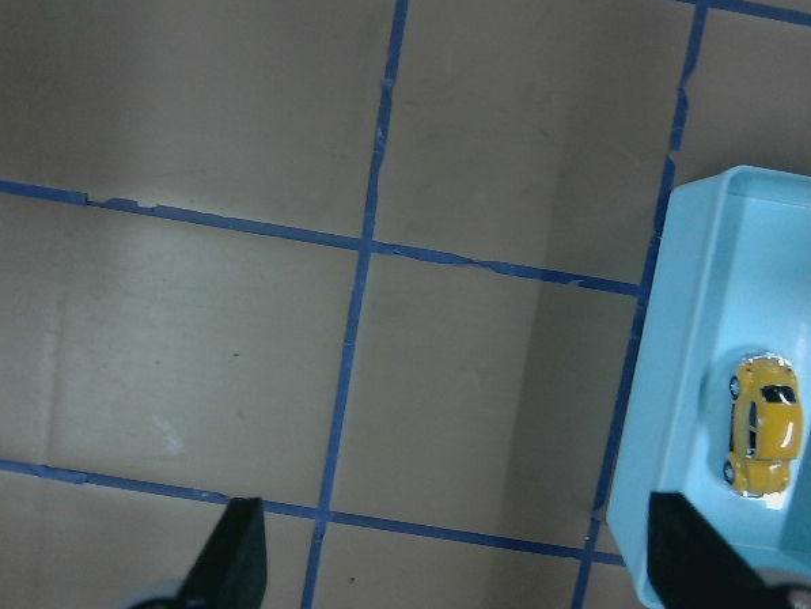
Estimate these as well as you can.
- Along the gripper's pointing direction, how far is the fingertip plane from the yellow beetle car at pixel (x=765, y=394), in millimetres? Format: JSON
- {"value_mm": 340}
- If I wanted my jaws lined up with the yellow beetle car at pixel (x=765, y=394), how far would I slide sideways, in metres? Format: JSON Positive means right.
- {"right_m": 0.276}
